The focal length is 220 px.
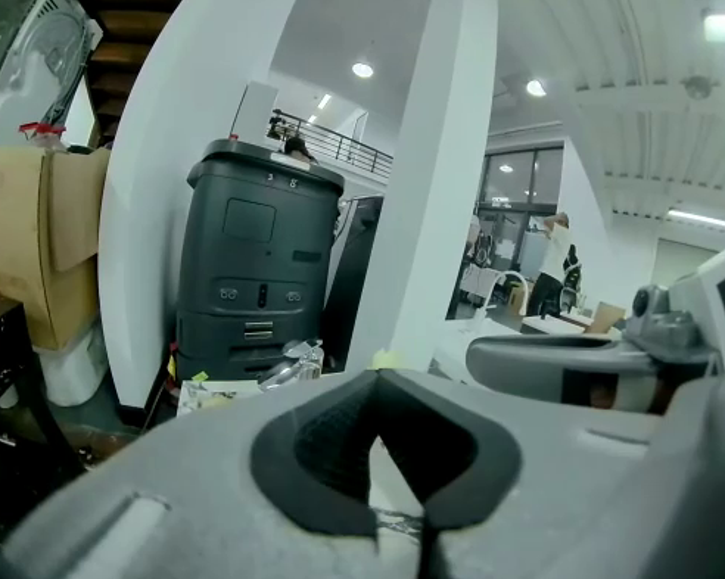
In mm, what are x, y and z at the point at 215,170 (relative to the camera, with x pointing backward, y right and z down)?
(-566, -462, -356)

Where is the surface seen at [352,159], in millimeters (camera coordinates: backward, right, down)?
(-5485, -301, -3547)

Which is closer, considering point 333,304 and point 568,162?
point 333,304

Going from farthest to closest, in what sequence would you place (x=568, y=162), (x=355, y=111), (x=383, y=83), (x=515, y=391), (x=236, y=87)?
(x=355, y=111) > (x=383, y=83) > (x=568, y=162) > (x=236, y=87) > (x=515, y=391)

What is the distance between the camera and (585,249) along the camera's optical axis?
3040 mm

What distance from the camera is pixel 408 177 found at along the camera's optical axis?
0.634 meters

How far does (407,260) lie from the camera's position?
619 millimetres

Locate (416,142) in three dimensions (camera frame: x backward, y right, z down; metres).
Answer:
(-0.606, 0.169, -0.471)

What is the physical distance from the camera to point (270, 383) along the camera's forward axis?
30.3cm

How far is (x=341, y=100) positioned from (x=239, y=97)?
493.4cm

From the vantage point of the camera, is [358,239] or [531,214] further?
[531,214]

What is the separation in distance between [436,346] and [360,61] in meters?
6.111

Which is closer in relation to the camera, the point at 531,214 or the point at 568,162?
the point at 568,162

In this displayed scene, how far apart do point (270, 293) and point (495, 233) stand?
6.422 m

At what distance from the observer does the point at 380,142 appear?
5.268 meters

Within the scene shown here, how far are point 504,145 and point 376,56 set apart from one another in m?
4.139

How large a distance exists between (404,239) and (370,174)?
5891 mm

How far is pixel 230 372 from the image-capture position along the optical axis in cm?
77.5

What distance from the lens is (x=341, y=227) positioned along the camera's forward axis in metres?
1.375

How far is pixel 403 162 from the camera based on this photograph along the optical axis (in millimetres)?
665

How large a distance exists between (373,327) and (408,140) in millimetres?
654

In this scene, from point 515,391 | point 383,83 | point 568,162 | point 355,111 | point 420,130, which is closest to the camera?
point 515,391

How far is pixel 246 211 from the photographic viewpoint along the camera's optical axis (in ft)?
2.109
